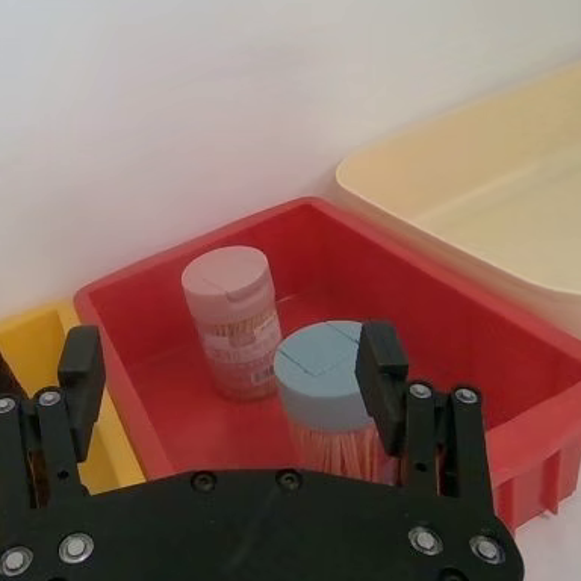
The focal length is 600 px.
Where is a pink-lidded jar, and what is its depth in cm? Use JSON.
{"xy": [230, 291], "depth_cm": 32.7}
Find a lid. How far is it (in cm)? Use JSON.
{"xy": [321, 395], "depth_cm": 24.3}
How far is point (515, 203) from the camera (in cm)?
49.9
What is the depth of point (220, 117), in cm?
40.4
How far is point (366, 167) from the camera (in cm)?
46.7
